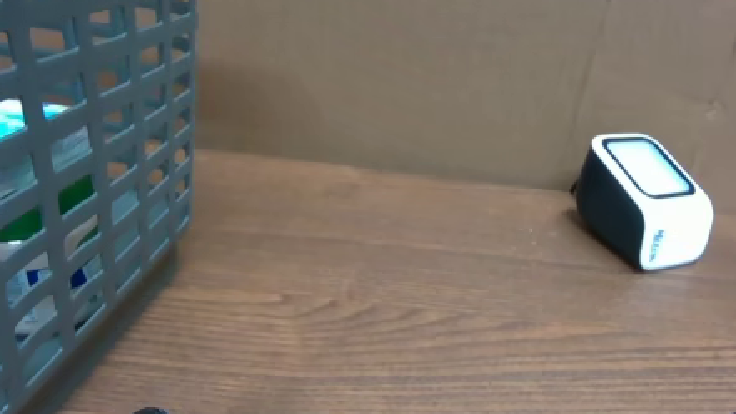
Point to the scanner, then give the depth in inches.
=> (648, 199), 19 in
